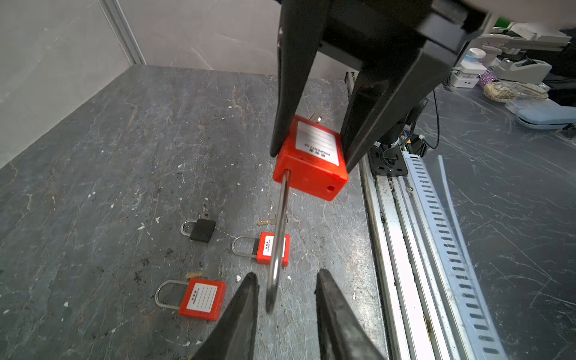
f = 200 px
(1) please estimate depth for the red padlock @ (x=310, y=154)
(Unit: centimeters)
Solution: About 11.1 cm
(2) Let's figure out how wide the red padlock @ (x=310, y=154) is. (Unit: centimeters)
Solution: About 3.8 cm
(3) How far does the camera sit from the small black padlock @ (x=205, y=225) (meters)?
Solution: About 0.321 m
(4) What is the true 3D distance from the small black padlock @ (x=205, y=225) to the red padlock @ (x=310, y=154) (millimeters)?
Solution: About 270 mm
